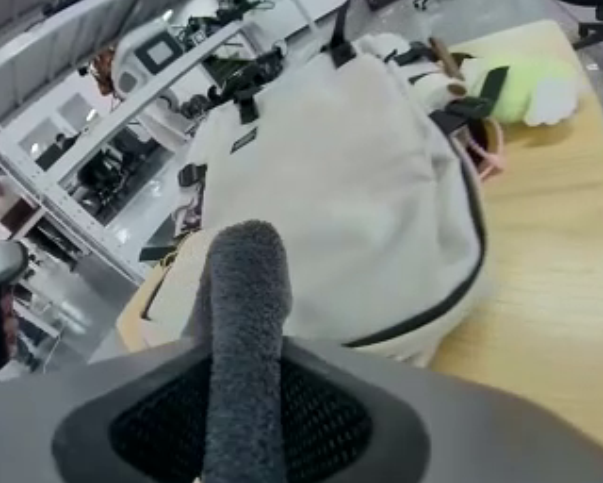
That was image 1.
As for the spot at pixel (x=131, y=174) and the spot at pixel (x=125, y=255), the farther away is the spot at pixel (x=131, y=174).
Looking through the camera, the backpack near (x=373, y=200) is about 18.9cm away.
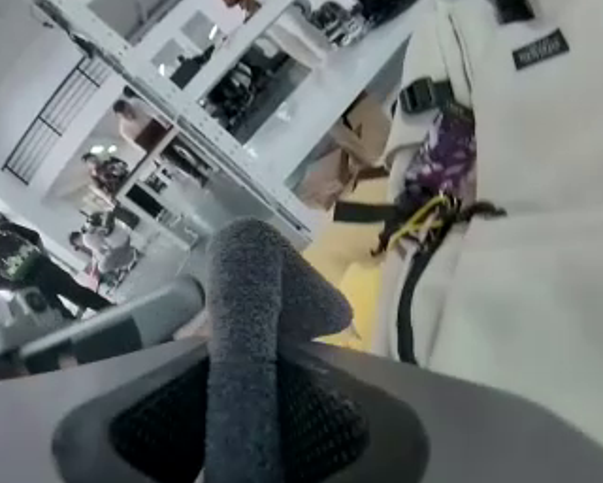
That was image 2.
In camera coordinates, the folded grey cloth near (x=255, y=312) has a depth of 9.4cm.
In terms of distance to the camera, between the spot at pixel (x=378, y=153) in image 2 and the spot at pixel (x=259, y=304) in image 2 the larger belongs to the spot at pixel (x=378, y=153) in image 2.
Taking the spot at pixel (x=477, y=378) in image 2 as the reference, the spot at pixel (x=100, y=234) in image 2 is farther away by 321.9cm.
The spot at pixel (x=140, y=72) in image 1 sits 95.0cm from the camera.
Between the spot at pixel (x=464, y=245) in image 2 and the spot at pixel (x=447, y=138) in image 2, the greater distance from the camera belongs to the spot at pixel (x=447, y=138) in image 2.
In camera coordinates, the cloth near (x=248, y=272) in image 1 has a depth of 9.7cm.
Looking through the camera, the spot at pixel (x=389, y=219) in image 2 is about 28.3cm away.
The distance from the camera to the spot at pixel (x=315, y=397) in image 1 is 8.1cm.
